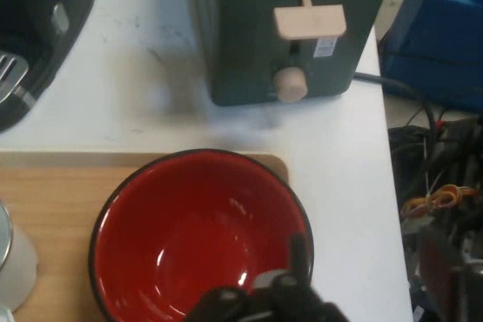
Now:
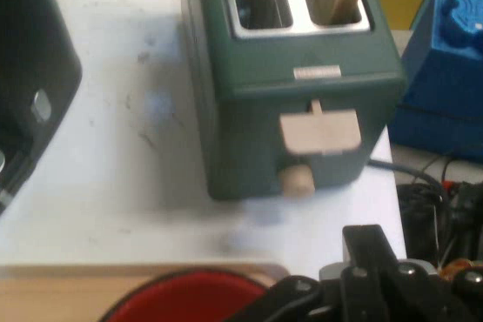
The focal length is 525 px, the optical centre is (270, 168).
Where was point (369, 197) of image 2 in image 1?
[358, 107]
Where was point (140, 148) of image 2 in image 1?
[149, 62]
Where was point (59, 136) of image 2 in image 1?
[75, 50]
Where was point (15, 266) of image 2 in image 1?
[41, 156]
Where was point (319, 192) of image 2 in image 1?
[311, 101]
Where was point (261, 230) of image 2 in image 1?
[259, 133]
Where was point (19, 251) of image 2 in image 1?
[44, 147]
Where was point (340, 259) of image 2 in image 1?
[331, 158]
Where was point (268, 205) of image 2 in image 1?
[266, 113]
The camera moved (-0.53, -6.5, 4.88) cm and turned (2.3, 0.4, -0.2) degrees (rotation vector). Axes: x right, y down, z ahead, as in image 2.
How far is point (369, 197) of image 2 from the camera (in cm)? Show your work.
Match in image 1: (358, 107)
Lens distortion: small
Corrected for the turn = (358, 107) rotated by (-2.3, -0.4, 0.2) degrees = (354, 129)
Shift in y = 129 - 197 = -68 px
Pixels from centre = 129 - 168 = -39 px
Depth = (focal length * move down - pixels from centre * move ahead) / shift = (525 * (-6.5) - (-39) * 4.88) / (-68) = (-3412.5 - (-190.32)) / (-68) = -3222.18 / (-68) = 47.4 cm
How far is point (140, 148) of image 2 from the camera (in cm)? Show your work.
Match in image 1: (149, 62)
Lens distortion: small
Corrected for the turn = (149, 62) rotated by (-2.3, -0.4, 0.2) degrees = (146, 83)
Shift in y = 83 - 148 = -65 px
Pixels from centre = 83 - 168 = -85 px
Depth = (focal length * move down - pixels from centre * move ahead) / shift = (525 * (-6.5) - (-85) * 4.88) / (-65) = (-3412.5 - (-414.8)) / (-65) = -2997.7 / (-65) = 46.1 cm
